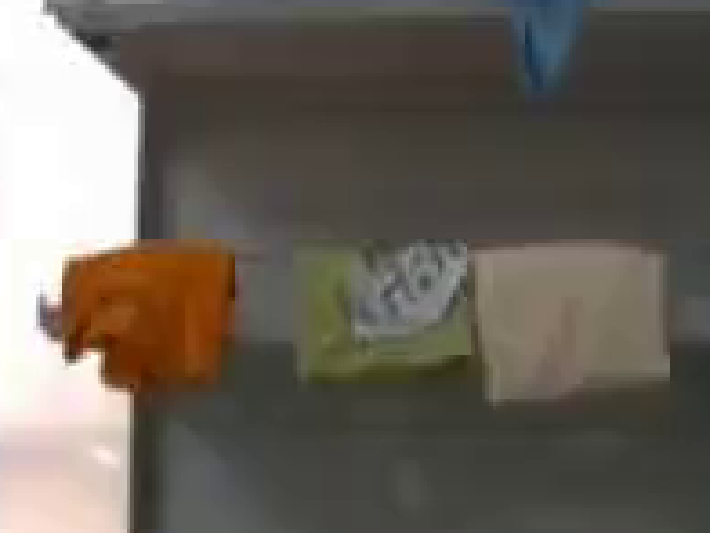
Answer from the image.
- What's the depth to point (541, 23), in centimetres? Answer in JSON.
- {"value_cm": 125.5}
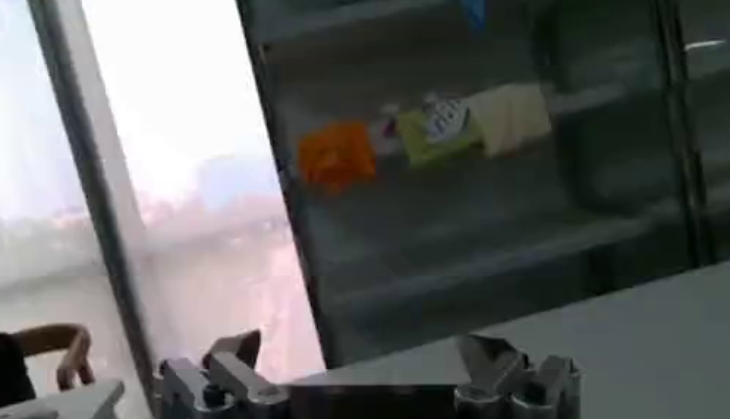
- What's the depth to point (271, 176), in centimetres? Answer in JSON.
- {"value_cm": 172.5}
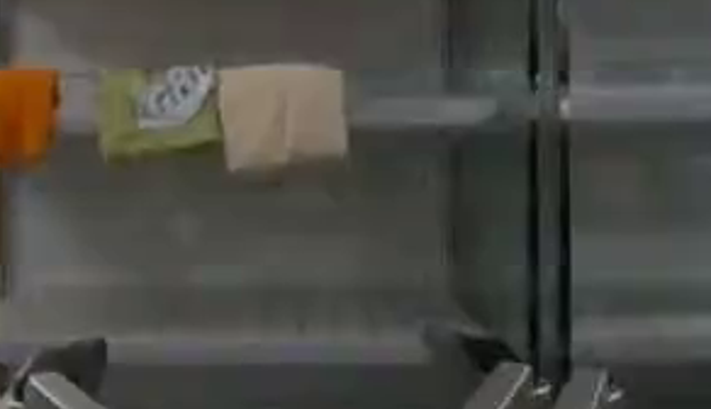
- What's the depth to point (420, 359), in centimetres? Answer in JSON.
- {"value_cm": 124.1}
